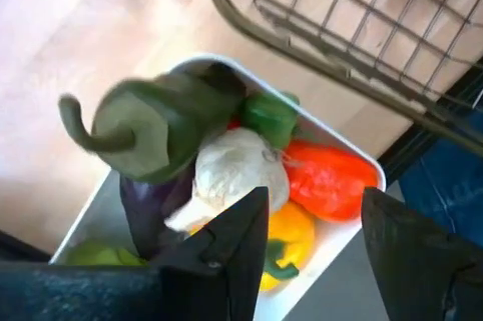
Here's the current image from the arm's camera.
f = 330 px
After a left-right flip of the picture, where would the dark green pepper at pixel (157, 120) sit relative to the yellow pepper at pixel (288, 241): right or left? Right
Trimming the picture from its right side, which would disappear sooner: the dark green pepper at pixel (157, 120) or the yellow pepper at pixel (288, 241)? The yellow pepper
